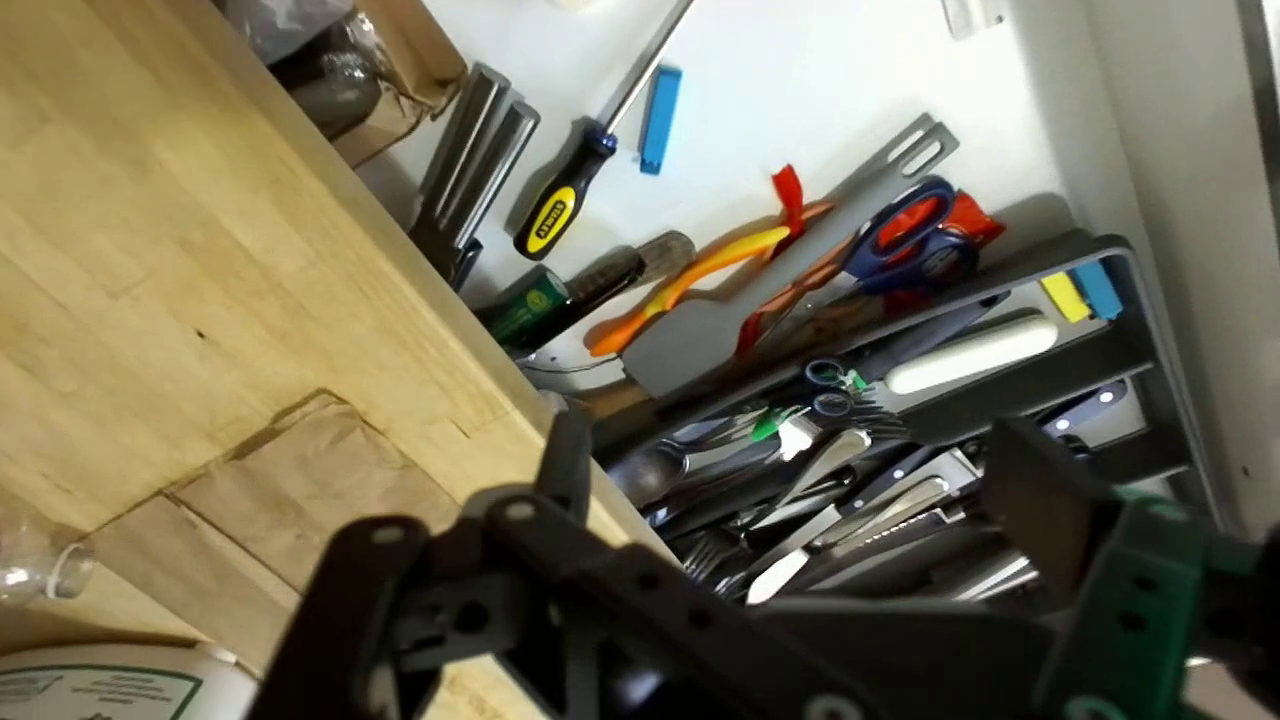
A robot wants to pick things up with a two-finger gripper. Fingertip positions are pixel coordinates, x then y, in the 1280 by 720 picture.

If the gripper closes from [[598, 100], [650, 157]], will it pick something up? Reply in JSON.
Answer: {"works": false, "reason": "slips"}

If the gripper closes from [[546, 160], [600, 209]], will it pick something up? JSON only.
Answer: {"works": true}

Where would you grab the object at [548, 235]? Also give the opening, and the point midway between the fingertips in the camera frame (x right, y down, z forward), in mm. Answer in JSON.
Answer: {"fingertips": [[537, 166], [600, 208]], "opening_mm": 46, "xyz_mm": [-48, -110, 460]}

